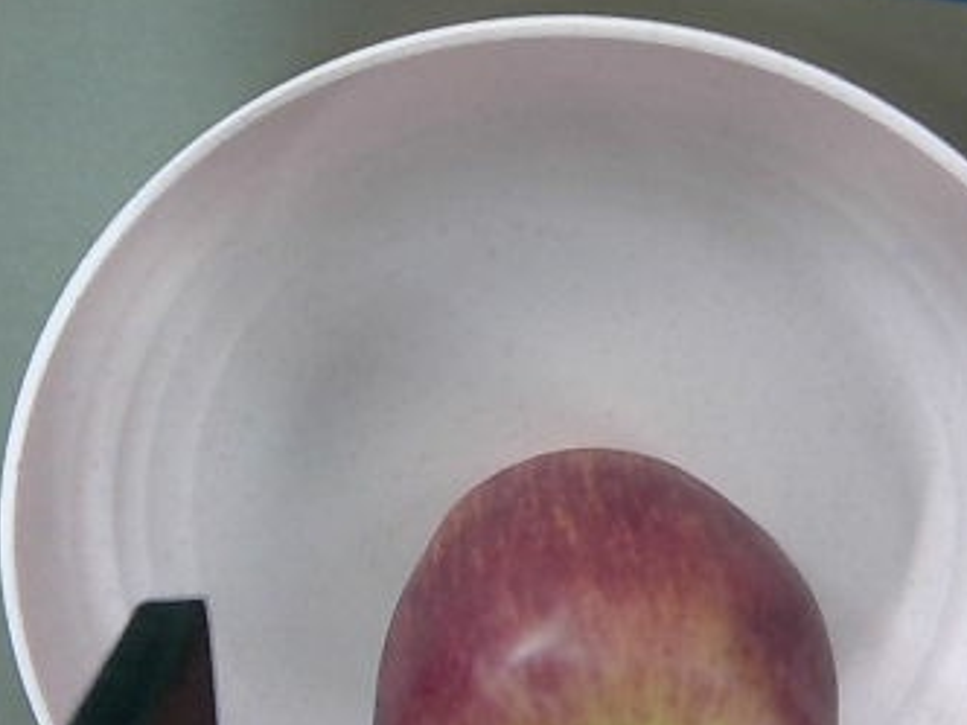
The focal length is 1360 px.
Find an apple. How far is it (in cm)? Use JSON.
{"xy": [607, 697], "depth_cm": 18.9}
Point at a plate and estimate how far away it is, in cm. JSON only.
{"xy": [484, 246], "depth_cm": 23.7}
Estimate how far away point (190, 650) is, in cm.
13.8
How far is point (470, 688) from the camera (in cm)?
19.5
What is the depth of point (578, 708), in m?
0.189
